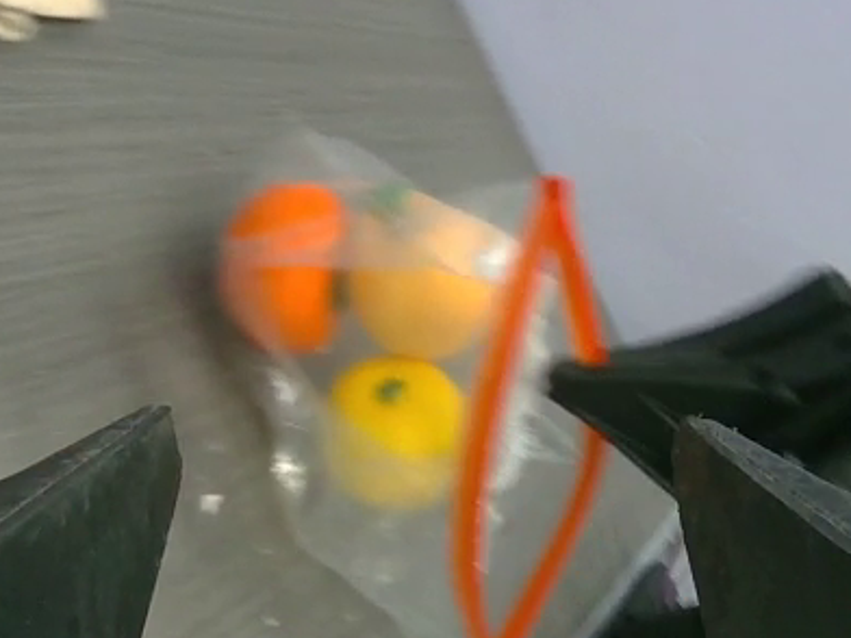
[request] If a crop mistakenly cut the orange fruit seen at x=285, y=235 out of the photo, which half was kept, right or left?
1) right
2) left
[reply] 1) right
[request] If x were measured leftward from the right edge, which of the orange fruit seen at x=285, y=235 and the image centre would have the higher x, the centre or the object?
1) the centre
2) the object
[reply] 2) the object
